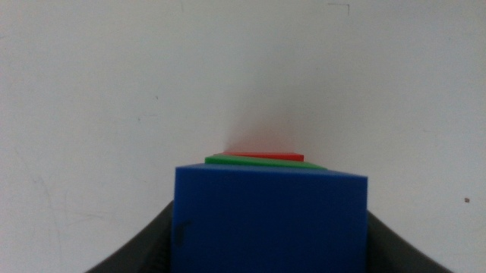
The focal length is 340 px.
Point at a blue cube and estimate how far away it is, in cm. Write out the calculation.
Position in the image: (269, 219)
Endpoints: (173, 218), (366, 218)
Size in the image = 366 − 173 = 193 px
Actual size ≈ 5.4 cm
Distance from the camera = focal length × actual size ÷ size in the image = 340 × 5.4 ÷ 193 = 9.5 cm
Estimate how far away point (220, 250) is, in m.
0.095
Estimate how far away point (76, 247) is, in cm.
24.5
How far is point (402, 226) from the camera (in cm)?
23.9
